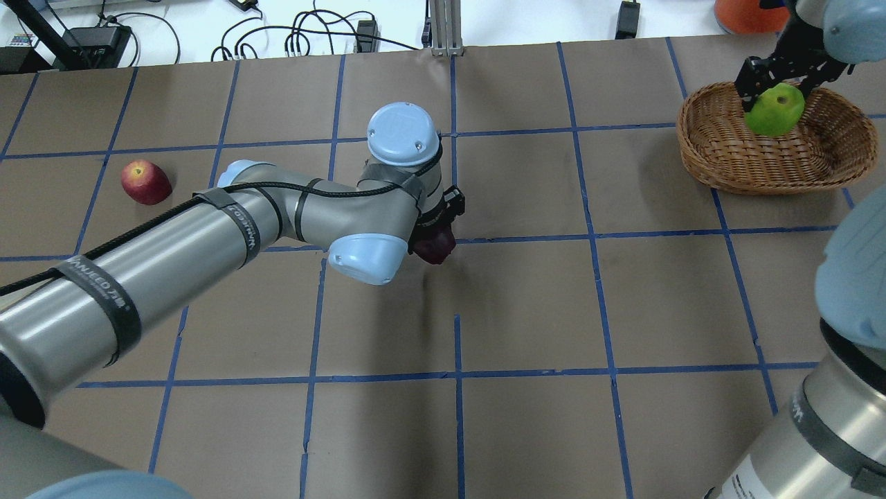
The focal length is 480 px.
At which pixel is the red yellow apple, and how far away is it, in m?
(146, 183), 0.908 m
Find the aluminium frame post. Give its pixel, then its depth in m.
(446, 37), 1.022 m
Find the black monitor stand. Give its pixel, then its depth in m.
(89, 47), 1.227 m
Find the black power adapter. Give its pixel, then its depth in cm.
(628, 16), 115.8 cm
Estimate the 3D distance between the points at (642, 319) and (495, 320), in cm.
24.4
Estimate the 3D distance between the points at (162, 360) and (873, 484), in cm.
91.7
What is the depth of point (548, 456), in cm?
72.9
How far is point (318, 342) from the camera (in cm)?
82.3
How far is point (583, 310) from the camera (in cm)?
81.9
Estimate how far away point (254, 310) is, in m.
0.852
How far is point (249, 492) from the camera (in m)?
0.731
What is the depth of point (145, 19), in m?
1.296
